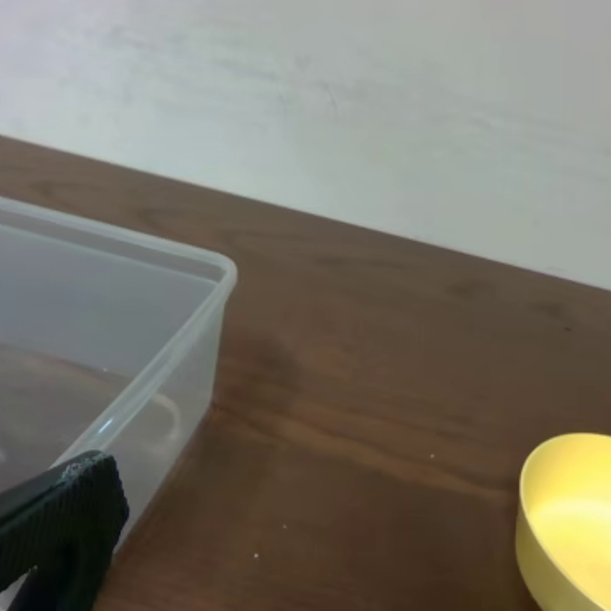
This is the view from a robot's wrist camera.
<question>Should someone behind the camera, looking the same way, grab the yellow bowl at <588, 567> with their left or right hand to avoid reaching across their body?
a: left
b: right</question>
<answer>b</answer>
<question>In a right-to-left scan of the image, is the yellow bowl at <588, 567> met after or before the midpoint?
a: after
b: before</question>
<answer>b</answer>
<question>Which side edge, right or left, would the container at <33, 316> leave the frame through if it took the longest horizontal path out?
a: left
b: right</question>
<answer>b</answer>
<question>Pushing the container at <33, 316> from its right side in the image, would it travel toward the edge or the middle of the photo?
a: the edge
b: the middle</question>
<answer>a</answer>
